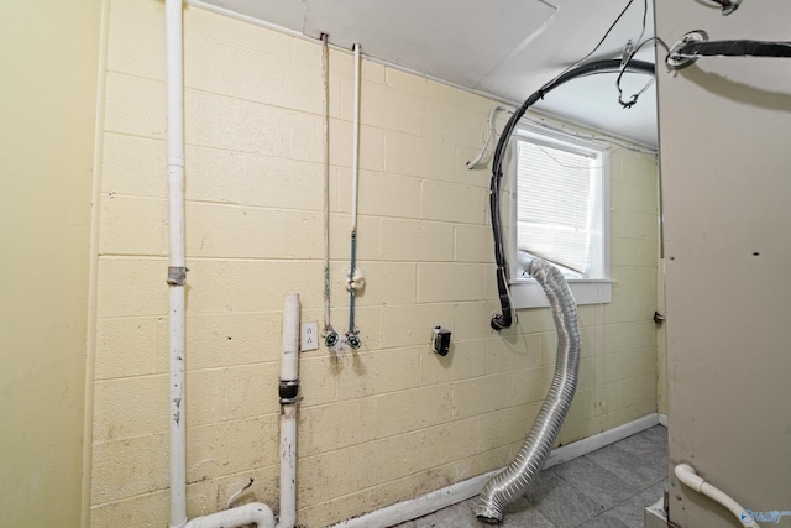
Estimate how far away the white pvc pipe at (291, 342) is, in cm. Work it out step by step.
Opposite edges: (292, 294), (288, 381)
Actual size ≈ 38.9 cm
Size in pixels = sqrt((292 - 288)^2 + (381 - 294)^2) = 87 px
Focal length ≈ 270 px
Distance from the camera = focal length * actual size / size in pixels = 270 * 38.9 / 87 = 120.7 cm
